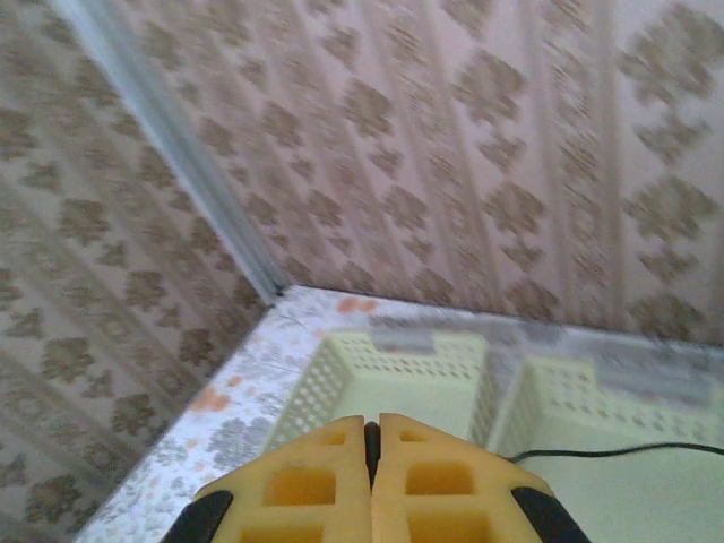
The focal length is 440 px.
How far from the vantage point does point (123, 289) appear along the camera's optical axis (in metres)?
0.661

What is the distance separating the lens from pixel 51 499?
60.8 centimetres

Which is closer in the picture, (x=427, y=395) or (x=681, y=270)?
(x=681, y=270)

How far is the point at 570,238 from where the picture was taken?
0.465 meters

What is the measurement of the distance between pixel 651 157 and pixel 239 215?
0.611 meters

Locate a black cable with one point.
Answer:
(629, 450)

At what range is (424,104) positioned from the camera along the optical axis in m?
0.447

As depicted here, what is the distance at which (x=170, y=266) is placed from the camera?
2.350ft

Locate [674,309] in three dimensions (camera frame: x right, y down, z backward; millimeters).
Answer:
(323, 40, -456)

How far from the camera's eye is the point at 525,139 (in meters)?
0.417

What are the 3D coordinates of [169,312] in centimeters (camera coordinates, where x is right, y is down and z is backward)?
(-32.2, 6.8, -72.2)

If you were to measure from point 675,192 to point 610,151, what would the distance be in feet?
0.217

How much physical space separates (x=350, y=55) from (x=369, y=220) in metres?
0.222

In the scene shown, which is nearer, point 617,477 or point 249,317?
point 617,477

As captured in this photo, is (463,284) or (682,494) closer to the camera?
(682,494)

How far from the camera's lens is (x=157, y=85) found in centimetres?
63.6

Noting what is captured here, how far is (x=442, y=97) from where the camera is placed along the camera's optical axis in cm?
43.2

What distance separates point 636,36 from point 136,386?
757 millimetres
